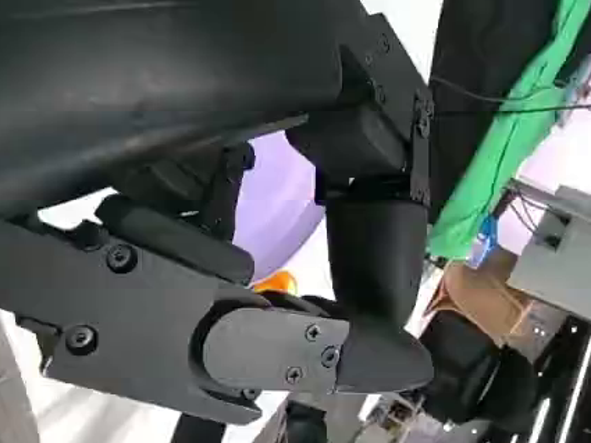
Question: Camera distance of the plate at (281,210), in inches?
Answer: ~17.8 inches

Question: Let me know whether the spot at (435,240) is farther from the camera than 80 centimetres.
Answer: yes

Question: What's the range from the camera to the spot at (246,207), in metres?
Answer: ~0.410 metres

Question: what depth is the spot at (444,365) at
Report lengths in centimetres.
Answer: ~219.5 centimetres

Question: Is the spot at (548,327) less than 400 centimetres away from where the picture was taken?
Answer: no

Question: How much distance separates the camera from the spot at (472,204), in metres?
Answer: ~0.945 metres

